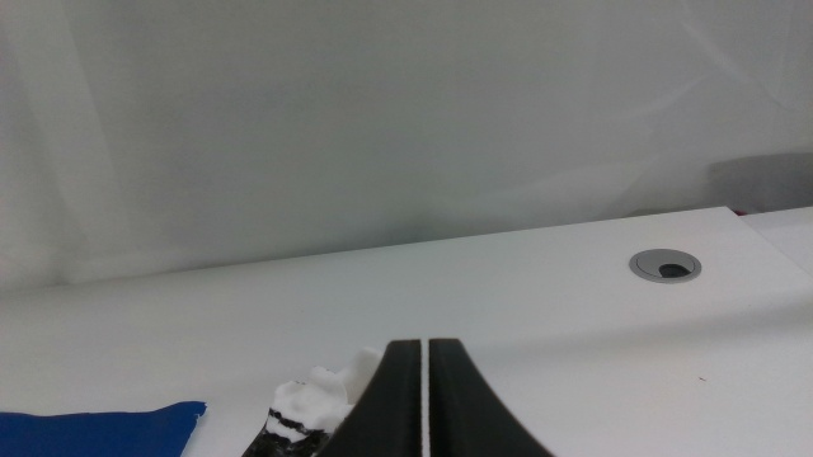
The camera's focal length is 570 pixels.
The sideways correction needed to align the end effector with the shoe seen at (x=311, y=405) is five centimetres to the left.
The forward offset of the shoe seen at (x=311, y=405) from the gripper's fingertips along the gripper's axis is fourteen centimetres.
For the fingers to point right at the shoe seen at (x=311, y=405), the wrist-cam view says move down.
